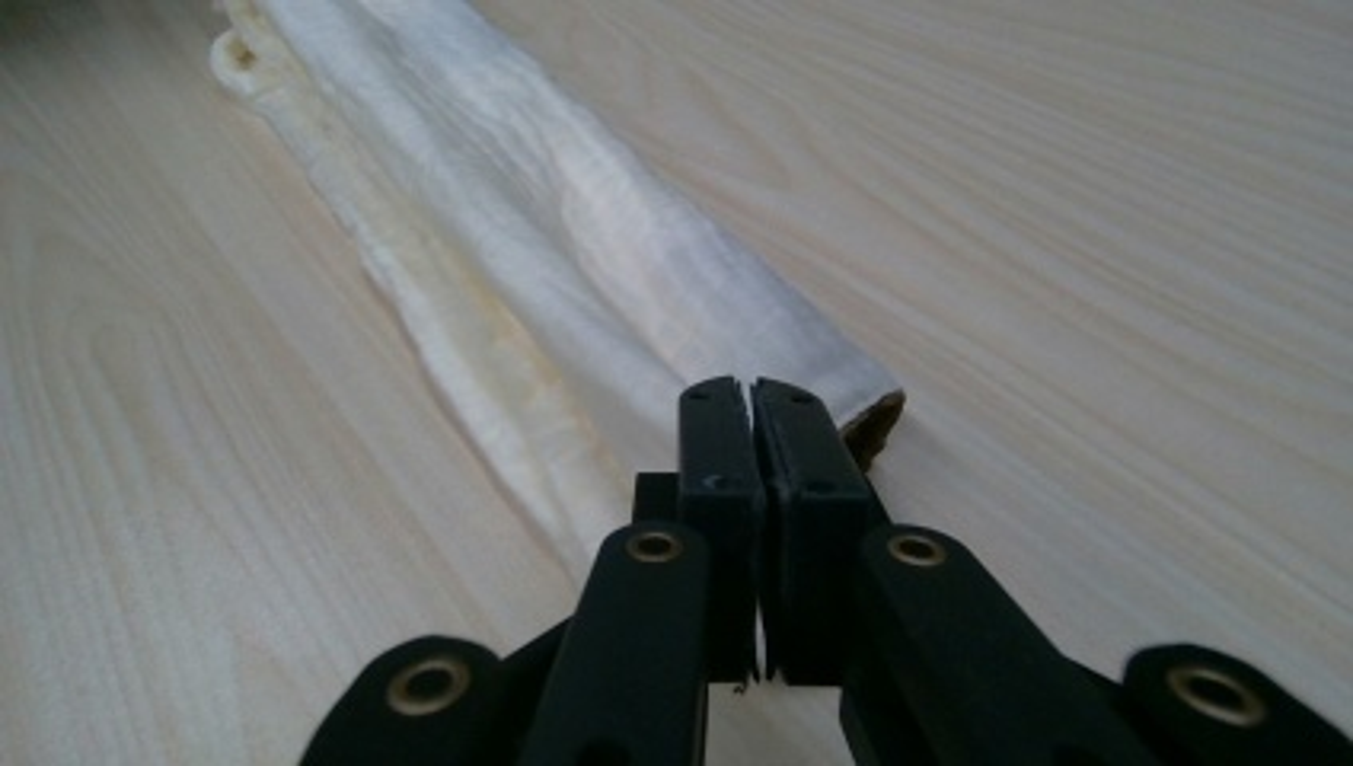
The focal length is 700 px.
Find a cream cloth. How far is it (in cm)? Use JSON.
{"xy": [579, 298], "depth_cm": 14.9}
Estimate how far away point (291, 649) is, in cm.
13.5
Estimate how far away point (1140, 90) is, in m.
0.21
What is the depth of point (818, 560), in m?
0.07
